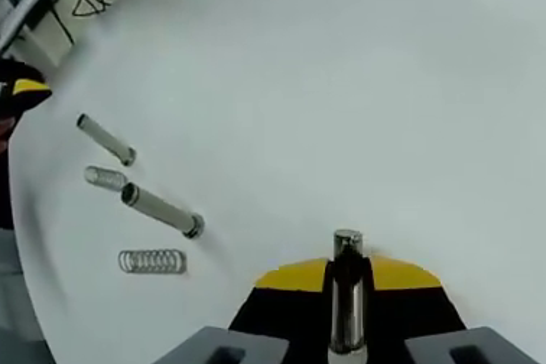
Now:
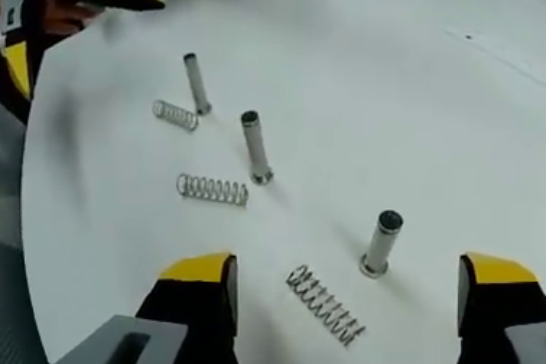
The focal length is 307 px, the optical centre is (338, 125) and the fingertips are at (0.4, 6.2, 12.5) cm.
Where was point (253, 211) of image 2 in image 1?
[193, 273]
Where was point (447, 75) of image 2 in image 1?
out of view
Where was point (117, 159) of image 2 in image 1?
[76, 246]
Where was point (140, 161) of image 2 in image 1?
[92, 241]
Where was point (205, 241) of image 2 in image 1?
[163, 319]
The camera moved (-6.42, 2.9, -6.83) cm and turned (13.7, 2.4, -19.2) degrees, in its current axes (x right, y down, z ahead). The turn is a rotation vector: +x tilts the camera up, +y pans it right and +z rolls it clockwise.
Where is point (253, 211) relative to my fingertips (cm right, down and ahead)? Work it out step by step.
Same point in image 1: (193, 273)
Lens distortion: too large to triangulate
Depth by eye ≈ 19.3 cm
Right of the camera ≈ -5.6 cm
Down from the camera ≈ 5.7 cm
From the fingertips = (right, down, depth) − fingertips = (-5.6, 5.7, 19.3) − (0.4, 6.2, 12.5) = (-6.0, -0.5, 6.8) cm
Between the fingers? no
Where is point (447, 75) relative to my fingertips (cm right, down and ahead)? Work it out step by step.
Same point in image 1: out of view, so can't triangulate
Depth by eye ≈ 33.0 cm
Right of the camera ≈ 12.3 cm
Down from the camera ≈ -5.6 cm
From the fingertips = (right, down, depth) − fingertips = (12.3, -5.6, 33.0) − (0.4, 6.2, 12.5) = (11.9, -11.8, 20.5) cm
Between the fingers? no
